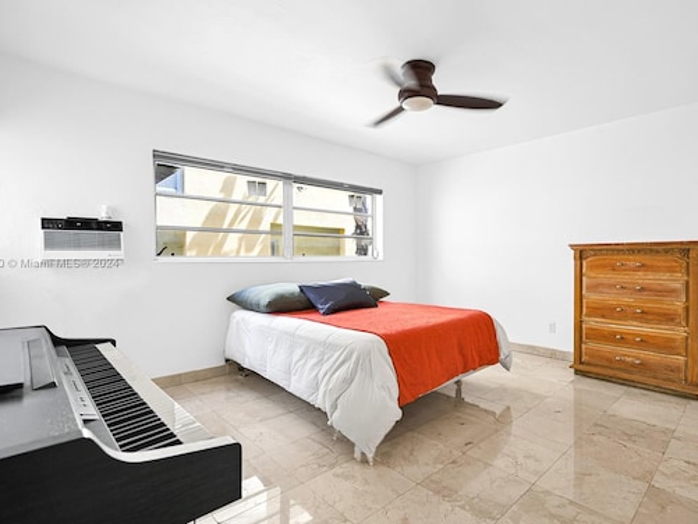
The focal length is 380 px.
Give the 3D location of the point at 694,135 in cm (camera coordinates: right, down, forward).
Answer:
(310, -113, 315)

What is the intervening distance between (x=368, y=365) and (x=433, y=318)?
901 mm

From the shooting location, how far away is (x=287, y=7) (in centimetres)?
219

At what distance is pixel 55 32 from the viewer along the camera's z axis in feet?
8.49

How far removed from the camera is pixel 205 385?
11.6 feet

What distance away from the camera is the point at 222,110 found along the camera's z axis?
12.4 ft

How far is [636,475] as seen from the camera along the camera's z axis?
186 cm

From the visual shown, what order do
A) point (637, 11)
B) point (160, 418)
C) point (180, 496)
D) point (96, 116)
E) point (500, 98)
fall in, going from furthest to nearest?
point (96, 116), point (500, 98), point (637, 11), point (160, 418), point (180, 496)

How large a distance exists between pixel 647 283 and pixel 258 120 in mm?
3921

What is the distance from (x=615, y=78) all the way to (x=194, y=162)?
3.64m

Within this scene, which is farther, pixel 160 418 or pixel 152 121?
pixel 152 121

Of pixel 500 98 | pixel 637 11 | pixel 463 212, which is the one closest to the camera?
pixel 637 11

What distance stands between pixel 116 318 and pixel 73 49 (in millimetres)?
1936

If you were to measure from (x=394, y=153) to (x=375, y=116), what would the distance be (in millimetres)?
1370

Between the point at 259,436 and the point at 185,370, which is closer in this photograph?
the point at 259,436

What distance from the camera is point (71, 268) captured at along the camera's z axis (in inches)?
123

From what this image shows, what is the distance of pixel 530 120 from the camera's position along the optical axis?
12.1 ft

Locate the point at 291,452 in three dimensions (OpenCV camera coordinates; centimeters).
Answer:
(-32, 112, 231)

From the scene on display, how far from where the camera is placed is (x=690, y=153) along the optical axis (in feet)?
10.4

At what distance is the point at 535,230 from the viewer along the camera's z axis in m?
4.27

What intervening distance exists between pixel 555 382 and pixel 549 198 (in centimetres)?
203

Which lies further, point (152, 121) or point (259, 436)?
point (152, 121)

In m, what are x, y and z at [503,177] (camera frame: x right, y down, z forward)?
(1.92, -1.04, 4.58)
